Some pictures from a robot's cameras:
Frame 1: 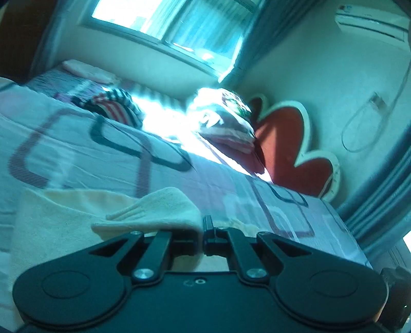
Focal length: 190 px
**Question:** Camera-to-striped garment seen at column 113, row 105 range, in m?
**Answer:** About 0.771 m from the camera.

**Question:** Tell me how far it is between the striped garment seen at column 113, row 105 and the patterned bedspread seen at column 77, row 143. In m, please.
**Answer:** The distance is about 0.555 m.

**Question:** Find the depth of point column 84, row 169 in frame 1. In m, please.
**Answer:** Depth: 0.277 m.

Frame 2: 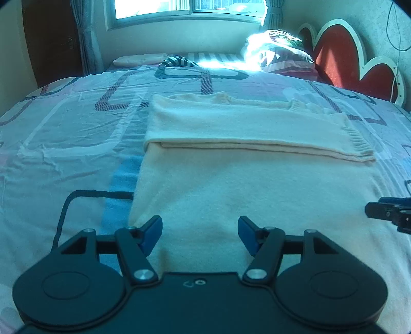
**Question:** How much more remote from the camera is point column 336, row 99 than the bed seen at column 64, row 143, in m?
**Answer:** About 0.163 m.

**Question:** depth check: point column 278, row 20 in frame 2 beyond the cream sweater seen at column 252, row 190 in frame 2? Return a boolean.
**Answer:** true

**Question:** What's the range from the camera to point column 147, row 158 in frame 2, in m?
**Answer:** I'd say 0.222 m.

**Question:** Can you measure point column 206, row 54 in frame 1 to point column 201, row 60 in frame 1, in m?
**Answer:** Just about 0.204 m.

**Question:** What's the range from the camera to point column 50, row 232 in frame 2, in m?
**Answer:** 0.157 m or so.

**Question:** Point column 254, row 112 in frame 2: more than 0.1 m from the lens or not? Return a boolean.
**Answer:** true

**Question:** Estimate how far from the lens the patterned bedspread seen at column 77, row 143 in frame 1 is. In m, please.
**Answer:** The patterned bedspread seen at column 77, row 143 in frame 1 sits about 0.307 m away.

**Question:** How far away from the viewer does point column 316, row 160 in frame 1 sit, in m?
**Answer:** It's roughly 1.142 m from the lens.

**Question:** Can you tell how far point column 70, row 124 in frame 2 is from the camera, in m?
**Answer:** 0.304 m, roughly.

